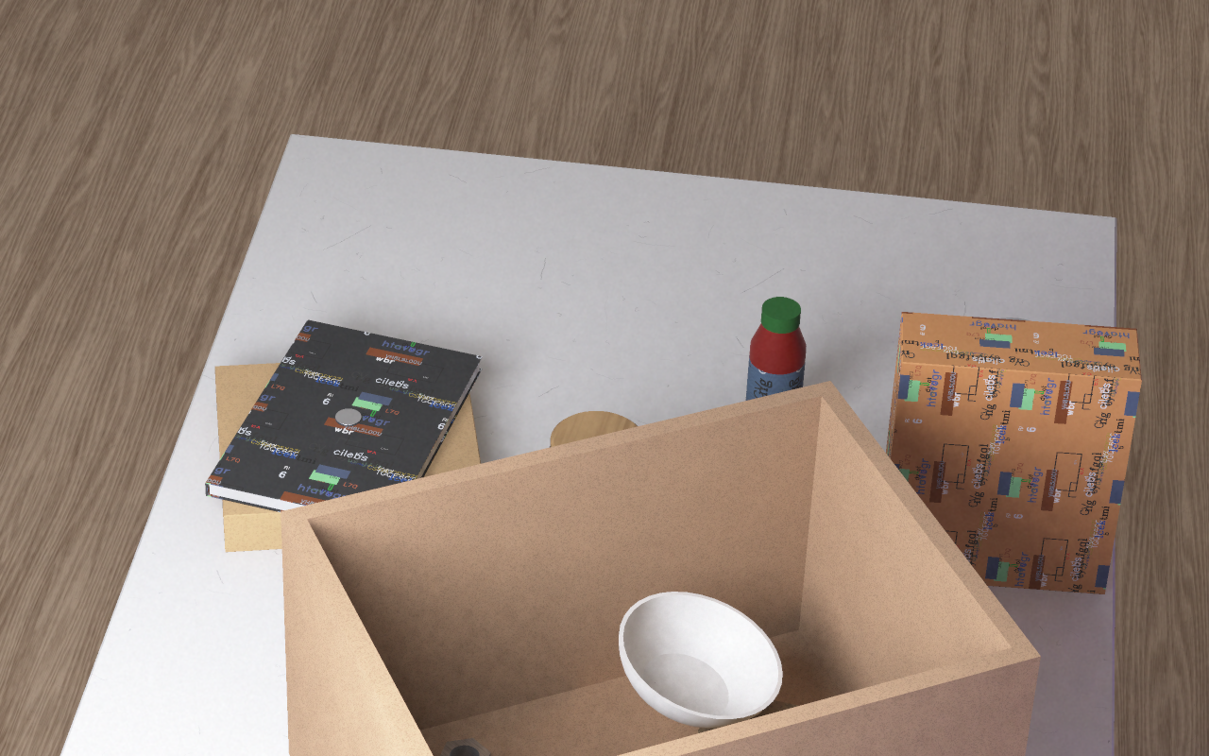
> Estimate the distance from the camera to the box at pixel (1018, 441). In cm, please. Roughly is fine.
234
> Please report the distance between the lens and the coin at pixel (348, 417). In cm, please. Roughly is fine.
248
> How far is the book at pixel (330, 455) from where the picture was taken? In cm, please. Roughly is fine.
244
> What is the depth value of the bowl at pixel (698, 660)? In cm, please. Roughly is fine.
224
